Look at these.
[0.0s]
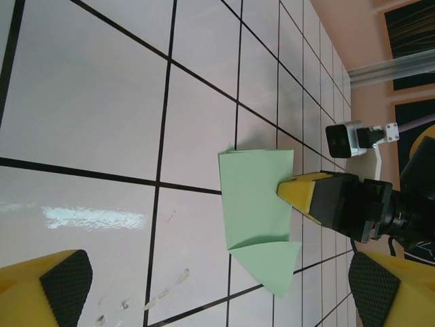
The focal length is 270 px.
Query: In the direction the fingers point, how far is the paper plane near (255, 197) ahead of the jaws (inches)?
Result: 6.9 inches
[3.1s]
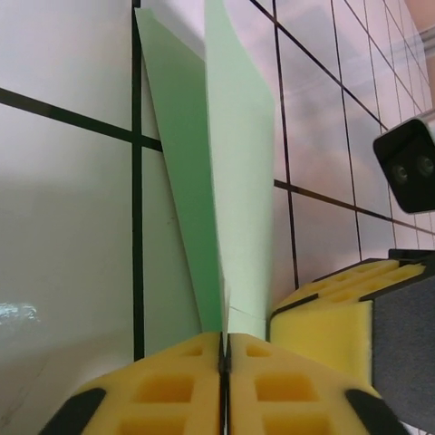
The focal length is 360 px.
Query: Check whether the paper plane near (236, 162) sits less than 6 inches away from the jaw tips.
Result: yep
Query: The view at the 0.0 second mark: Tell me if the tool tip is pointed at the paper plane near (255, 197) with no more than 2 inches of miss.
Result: nope
